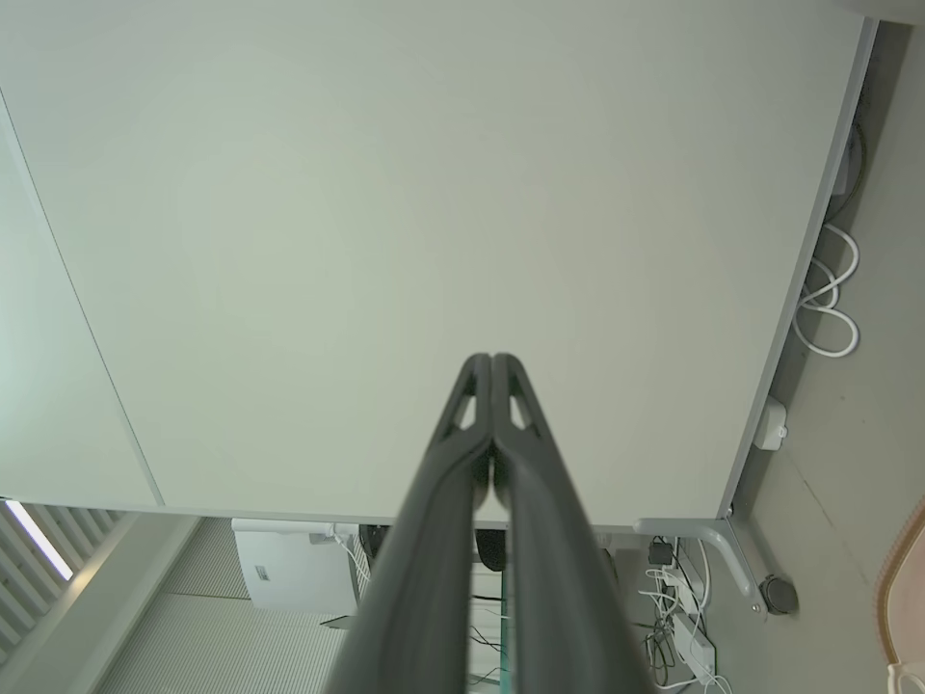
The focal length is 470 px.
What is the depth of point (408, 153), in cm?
65.4
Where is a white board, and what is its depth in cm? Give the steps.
Location: (373, 189)
Edges: (66, 261), (797, 261)
Size in the image = 797 - 66 = 731 px
Real size ≈ 114.7 cm
Depth = focal length × real size / size in the image = 470 × 114.7 / 731 = 73.7 cm
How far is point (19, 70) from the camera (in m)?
0.600
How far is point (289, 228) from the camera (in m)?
0.707
